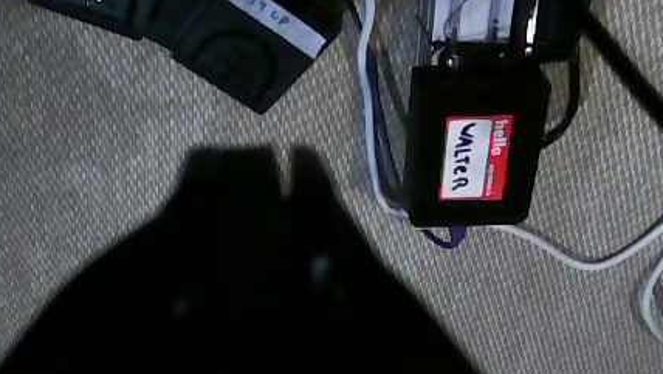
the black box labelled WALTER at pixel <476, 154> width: 4.1 inches.
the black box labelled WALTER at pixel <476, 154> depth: 26.5 inches.
